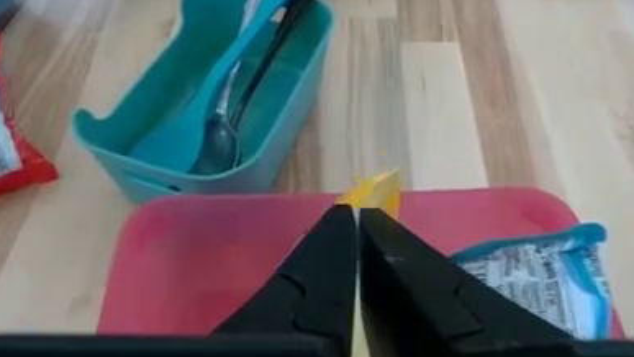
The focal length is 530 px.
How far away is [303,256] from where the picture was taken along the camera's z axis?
81 mm

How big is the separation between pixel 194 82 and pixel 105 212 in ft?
0.33

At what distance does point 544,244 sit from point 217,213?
0.13m

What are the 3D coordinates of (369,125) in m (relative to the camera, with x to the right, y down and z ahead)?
(0.033, -0.035, 0.344)

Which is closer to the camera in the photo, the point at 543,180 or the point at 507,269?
the point at 507,269

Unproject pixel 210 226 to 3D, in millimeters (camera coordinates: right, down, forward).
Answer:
(-48, 22, 243)

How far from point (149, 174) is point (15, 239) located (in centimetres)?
10.0

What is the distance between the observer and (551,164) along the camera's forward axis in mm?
324

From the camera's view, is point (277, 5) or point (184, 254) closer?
point (184, 254)

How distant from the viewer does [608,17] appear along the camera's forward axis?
41.5 centimetres

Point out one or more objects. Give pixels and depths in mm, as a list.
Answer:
- blue-edged pack (529,274): 192 mm

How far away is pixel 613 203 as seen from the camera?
0.31m

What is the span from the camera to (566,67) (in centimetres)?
37.8

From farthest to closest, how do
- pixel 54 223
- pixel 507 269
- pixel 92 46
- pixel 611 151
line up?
pixel 92 46
pixel 611 151
pixel 54 223
pixel 507 269

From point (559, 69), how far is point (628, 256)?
149mm

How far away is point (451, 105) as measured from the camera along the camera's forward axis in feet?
1.17

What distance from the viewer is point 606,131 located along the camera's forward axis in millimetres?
340

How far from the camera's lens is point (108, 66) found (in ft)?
1.25
